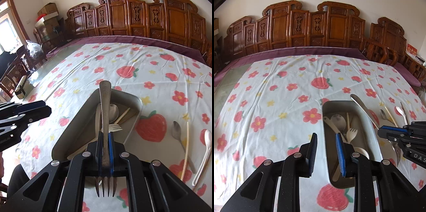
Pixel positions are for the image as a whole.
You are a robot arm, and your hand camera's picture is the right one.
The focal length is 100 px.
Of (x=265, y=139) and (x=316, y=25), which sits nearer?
(x=265, y=139)

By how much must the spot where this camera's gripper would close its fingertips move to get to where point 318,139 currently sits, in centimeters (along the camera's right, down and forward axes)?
(-1.2, 4.4, 11.8)

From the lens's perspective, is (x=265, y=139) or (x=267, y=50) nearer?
(x=265, y=139)

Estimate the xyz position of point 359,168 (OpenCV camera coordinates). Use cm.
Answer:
(2.8, 4.6, 5.9)

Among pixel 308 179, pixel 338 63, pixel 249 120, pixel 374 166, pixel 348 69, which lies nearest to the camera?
pixel 374 166

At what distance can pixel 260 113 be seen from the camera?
0.29 metres

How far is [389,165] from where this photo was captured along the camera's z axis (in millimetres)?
55

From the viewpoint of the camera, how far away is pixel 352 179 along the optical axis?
17.8 centimetres

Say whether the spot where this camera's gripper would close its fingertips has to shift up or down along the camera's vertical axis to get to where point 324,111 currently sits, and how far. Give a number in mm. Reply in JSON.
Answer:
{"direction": "up", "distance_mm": 28}

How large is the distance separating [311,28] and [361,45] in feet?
2.13

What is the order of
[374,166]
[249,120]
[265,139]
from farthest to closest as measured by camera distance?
1. [249,120]
2. [265,139]
3. [374,166]

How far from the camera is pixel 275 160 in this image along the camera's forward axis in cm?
20.2

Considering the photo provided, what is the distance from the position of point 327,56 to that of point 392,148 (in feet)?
1.92

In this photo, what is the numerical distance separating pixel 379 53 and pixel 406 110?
675mm

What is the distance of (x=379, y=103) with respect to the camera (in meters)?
0.34

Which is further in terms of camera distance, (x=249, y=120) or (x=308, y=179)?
(x=249, y=120)

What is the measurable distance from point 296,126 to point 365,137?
0.19 m

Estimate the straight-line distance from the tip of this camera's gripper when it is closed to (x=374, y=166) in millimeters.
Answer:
75

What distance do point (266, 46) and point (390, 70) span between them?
137.8 centimetres

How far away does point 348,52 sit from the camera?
96.6cm

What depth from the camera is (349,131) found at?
0.25 meters

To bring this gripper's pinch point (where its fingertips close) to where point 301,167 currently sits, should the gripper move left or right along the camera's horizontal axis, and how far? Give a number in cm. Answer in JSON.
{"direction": "left", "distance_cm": 2.4}

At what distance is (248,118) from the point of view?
27.2 centimetres

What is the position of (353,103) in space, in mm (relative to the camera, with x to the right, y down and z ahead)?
(92, -9, 266)

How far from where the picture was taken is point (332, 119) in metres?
0.27

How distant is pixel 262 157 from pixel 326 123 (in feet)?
0.63

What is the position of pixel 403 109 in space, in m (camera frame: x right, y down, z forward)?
(0.366, 0.012, 0.328)
